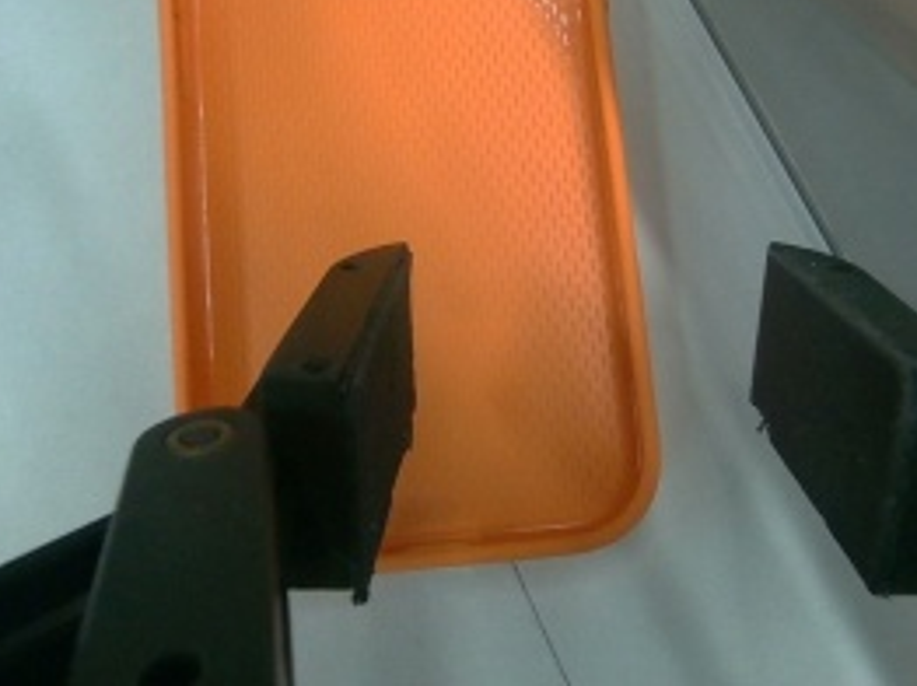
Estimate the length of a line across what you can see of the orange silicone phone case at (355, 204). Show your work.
Actual span ≈ 7.7 cm
Opposite edges: (172, 213), (623, 191)
Span in the image = √((623 - 172)² + (213 - 191)²) = 452 px
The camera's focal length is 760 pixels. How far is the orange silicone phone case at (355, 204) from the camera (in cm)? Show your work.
Depth = focal length · actual span / span in the image = 760 · 7.7 / 452 = 12.9 cm
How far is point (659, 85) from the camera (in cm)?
13.6
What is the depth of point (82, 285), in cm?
13.5
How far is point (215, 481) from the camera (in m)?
0.061
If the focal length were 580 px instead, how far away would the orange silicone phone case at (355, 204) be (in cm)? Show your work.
Depth = focal length · actual span / span in the image = 580 · 7.7 / 452 = 9.9 cm
